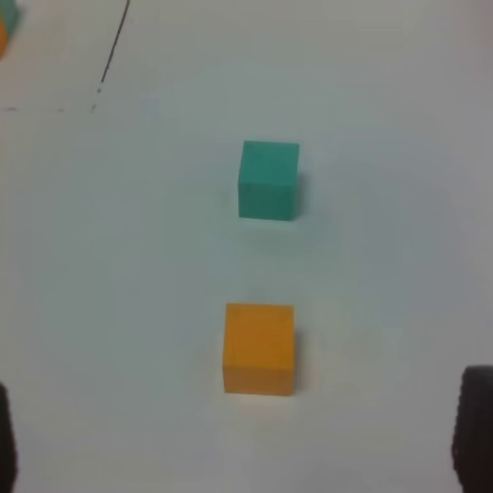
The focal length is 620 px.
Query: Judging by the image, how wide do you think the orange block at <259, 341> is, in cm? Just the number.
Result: 3.9
